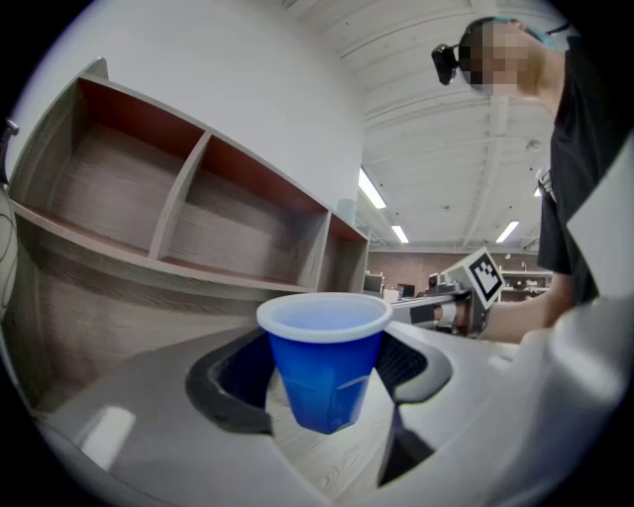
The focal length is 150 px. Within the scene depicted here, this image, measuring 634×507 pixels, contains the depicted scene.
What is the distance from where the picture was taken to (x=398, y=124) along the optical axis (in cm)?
128.7

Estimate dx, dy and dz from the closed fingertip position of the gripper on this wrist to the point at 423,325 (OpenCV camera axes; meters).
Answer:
(0.112, 0.031, 0.033)

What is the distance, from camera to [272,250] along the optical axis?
40.9 centimetres

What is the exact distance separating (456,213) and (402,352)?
3.94 metres

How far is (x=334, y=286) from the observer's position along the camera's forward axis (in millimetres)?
610

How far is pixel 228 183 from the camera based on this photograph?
12.06 inches

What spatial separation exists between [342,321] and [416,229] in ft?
14.98

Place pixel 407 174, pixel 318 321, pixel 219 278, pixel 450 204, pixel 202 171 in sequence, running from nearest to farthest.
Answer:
pixel 318 321 → pixel 219 278 → pixel 202 171 → pixel 407 174 → pixel 450 204

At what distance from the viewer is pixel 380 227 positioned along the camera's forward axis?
4.13 m

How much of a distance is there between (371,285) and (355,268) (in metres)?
2.18

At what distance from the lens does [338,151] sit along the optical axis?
0.64 metres

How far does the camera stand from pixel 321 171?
0.56 meters

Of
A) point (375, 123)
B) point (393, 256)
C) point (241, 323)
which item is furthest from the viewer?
point (393, 256)

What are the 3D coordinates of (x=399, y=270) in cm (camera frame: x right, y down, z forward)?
(273.7, 60.7, 474.7)

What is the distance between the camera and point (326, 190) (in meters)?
0.58

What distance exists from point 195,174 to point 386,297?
104.21 inches

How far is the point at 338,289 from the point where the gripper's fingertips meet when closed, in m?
0.50

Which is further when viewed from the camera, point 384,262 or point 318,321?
point 384,262

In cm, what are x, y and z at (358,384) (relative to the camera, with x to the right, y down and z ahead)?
(2.6, 9.1, 8.1)

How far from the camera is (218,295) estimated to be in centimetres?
29.5

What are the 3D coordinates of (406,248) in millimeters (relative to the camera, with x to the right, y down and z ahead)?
(2934, -174, 4635)

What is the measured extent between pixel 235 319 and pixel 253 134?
1.674ft

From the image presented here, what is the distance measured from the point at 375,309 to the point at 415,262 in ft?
17.89

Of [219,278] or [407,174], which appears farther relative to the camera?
[407,174]

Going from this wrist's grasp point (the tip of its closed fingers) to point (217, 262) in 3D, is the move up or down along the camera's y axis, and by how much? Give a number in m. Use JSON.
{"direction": "up", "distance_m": 0.031}

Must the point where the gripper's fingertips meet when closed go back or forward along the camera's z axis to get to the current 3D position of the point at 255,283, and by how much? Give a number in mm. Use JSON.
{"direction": "forward", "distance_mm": 129}

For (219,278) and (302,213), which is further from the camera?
(302,213)
